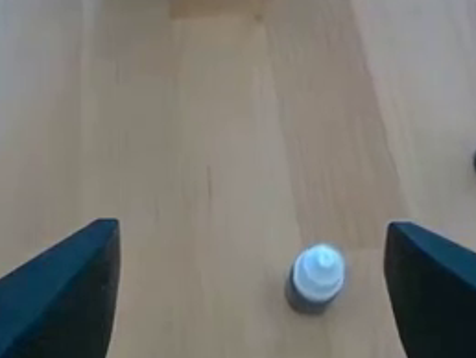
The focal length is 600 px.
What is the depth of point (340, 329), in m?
0.23
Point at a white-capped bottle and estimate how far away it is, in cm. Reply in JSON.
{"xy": [318, 277], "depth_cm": 20.8}
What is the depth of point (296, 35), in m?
0.30
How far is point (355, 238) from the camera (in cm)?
25.2
